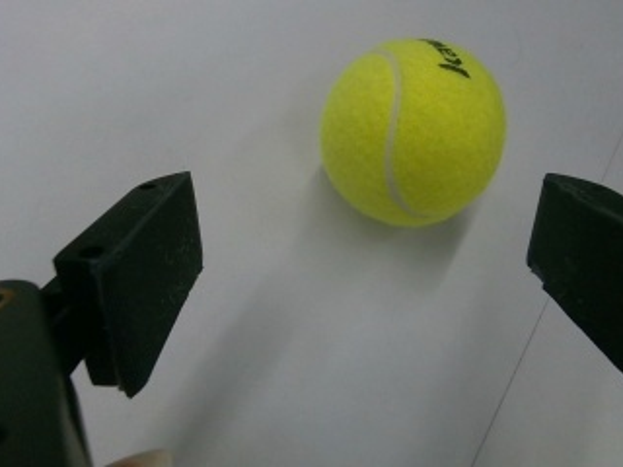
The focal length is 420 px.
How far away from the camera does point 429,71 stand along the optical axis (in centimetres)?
12.6

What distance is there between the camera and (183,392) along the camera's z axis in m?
0.140

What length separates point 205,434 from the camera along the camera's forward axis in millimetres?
136

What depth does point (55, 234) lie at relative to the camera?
0.158 metres

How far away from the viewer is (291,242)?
16.7cm

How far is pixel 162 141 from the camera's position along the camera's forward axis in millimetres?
180

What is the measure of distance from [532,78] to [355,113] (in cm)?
15.2

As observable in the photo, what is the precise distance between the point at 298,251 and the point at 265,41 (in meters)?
0.114

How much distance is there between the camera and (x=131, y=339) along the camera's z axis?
0.250 feet

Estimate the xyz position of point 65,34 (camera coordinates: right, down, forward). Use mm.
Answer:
(-112, -91, 199)

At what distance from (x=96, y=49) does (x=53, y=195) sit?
0.077 m

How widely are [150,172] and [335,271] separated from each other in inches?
3.31

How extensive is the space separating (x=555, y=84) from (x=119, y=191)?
230 mm

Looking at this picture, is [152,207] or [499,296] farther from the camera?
[499,296]

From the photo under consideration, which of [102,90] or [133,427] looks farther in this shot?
[102,90]

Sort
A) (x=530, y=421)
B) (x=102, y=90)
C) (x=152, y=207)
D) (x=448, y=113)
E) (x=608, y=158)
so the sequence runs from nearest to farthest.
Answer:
(x=152, y=207) < (x=448, y=113) < (x=530, y=421) < (x=102, y=90) < (x=608, y=158)

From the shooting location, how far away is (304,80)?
20.4cm

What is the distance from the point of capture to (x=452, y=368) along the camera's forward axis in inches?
6.02

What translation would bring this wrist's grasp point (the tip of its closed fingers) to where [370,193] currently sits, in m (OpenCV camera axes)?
(0.008, -0.009, 0.034)

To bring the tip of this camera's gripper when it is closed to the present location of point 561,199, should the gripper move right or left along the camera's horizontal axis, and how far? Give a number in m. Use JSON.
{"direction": "right", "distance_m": 0.042}

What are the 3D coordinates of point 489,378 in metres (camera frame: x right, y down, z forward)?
(0.067, 0.054, 0.153)

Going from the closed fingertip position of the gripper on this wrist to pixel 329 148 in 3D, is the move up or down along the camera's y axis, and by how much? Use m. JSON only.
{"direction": "up", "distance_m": 0.025}

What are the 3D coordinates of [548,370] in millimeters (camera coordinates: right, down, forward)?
(92, 53, 157)

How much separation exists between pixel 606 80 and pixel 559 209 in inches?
8.14

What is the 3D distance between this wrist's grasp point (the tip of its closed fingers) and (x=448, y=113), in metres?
0.046

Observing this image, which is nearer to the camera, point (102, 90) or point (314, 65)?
point (102, 90)

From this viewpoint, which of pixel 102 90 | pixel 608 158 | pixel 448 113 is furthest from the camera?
pixel 608 158
